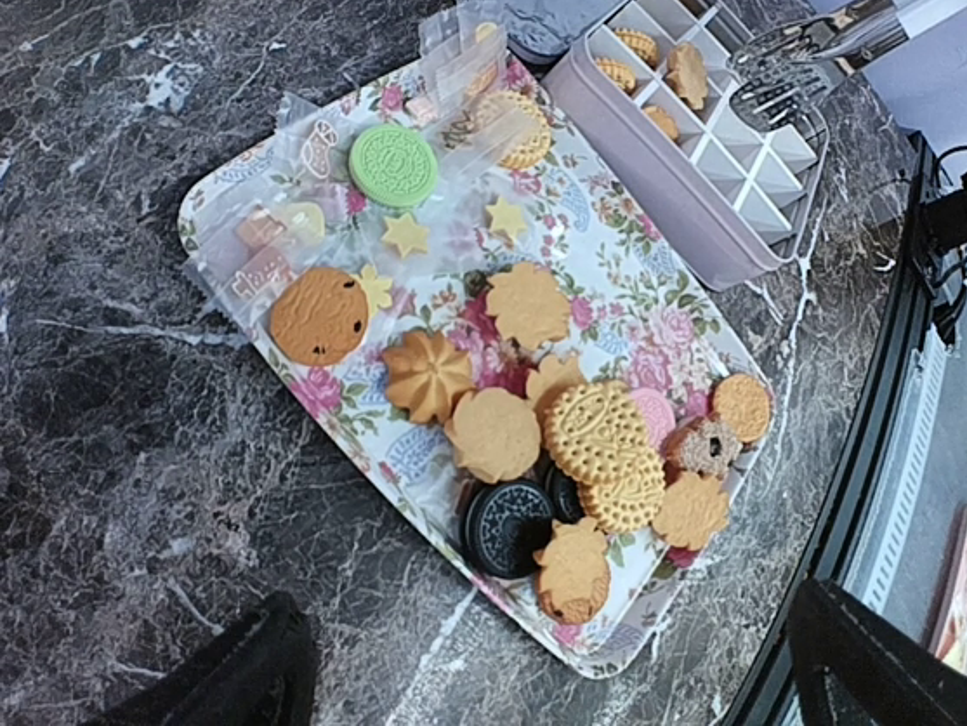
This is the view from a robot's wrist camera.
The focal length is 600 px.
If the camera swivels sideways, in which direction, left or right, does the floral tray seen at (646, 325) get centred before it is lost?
right
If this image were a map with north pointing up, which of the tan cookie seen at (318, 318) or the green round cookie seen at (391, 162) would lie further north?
the green round cookie
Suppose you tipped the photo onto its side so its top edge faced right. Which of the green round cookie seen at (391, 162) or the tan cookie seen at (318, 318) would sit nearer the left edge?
the tan cookie
